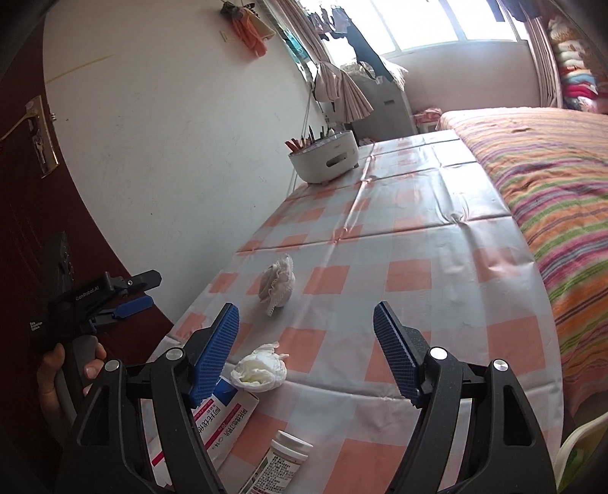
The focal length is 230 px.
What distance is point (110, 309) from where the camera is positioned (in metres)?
0.21

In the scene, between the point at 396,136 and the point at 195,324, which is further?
the point at 396,136

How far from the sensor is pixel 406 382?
6.9 cm

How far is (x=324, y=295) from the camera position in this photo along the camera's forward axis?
0.983ft

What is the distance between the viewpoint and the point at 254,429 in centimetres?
17.2

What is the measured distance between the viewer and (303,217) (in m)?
0.54

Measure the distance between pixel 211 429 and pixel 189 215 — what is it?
2.118 ft

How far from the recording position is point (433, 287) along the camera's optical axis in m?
0.23

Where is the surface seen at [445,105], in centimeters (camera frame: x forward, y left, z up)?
(175.6, -144.6, 148.6)

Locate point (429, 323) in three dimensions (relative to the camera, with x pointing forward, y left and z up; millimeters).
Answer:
(197, -122, -73)

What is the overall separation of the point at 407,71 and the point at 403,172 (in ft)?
6.54

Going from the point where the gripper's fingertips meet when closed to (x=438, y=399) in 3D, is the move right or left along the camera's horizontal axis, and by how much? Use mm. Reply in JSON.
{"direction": "right", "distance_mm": 37}

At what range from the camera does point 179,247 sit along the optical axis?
0.62 m

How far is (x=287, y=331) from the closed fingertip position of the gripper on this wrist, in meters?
0.16

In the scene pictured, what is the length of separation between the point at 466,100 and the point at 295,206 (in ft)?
7.89

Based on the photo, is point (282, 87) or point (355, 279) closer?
point (355, 279)

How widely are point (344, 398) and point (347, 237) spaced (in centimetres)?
26.9

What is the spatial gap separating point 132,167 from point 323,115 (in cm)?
137.0

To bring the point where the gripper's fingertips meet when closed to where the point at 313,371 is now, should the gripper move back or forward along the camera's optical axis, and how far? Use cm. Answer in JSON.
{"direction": "forward", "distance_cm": 8.1}

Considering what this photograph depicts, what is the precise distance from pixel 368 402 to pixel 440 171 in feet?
1.62

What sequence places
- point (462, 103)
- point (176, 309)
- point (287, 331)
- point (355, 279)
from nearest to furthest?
point (287, 331) < point (355, 279) < point (176, 309) < point (462, 103)

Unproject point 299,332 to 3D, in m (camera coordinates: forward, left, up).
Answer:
(0.263, 0.007, -0.097)

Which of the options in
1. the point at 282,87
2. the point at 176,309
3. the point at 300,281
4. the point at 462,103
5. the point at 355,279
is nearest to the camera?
the point at 355,279

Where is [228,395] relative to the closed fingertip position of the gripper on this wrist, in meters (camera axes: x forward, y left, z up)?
(0.037, 0.068, -0.090)

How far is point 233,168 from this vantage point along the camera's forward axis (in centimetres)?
81.5

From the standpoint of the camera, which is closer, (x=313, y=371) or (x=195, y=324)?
(x=313, y=371)

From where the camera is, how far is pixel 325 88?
1.34 m
